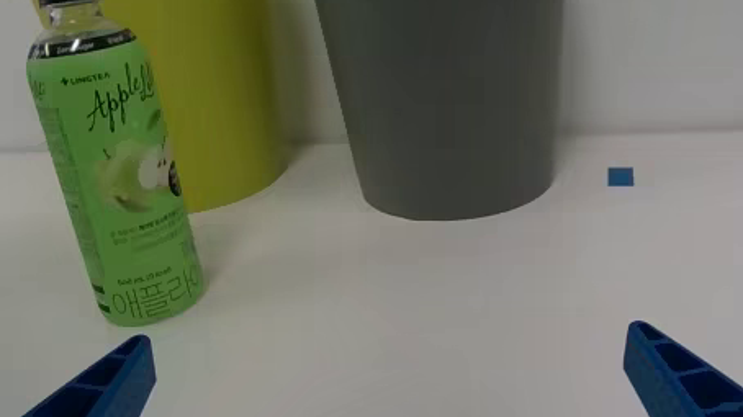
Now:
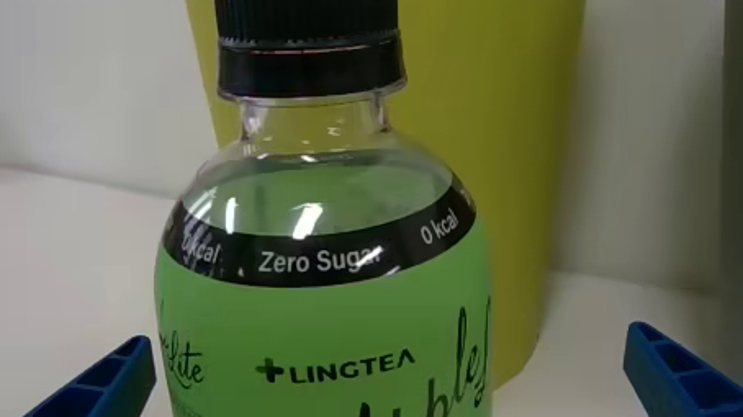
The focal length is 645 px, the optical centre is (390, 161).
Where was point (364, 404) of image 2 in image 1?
[95, 90]
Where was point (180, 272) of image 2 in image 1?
[34, 61]
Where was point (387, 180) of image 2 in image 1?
[96, 27]
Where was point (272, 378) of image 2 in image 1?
[65, 84]
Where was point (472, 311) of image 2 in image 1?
[131, 65]
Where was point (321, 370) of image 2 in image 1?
[80, 79]
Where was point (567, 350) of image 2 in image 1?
[296, 175]
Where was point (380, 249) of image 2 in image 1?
[93, 44]
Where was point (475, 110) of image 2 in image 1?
[193, 30]
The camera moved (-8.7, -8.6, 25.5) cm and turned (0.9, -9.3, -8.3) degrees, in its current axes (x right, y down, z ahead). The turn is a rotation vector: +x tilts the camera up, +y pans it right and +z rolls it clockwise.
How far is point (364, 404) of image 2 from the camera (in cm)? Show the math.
Match in image 1: (95, 90)
Lens distortion: small
Without the rotation = (95, 90) rotated by (-0.9, 9.3, 8.3) degrees = (225, 72)
Parallax in y = 72 - 404 = -332 px
Pixels from centre = 72 - 161 = -89 px
Depth = (focal length × move down - pixels from centre × move ahead) / parallax = (645 × (-8.6) - (-89) × 25.5) / (-332) = (-5547 - (-2269.5)) / (-332) = -3277.5 / (-332) = 9.9 cm
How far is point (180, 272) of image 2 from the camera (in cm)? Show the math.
Match in image 1: (34, 61)
Lens distortion: small
Without the rotation = (34, 61) rotated by (-0.9, 9.3, 8.3) degrees = (176, 38)
Parallax in y = 38 - 272 = -234 px
Pixels from centre = 38 - 161 = -123 px
Depth = (focal length × move down - pixels from centre × move ahead) / parallax = (645 × (-8.6) - (-123) × 25.5) / (-234) = (-5547 - (-3136.5)) / (-234) = -2410.5 / (-234) = 10.3 cm
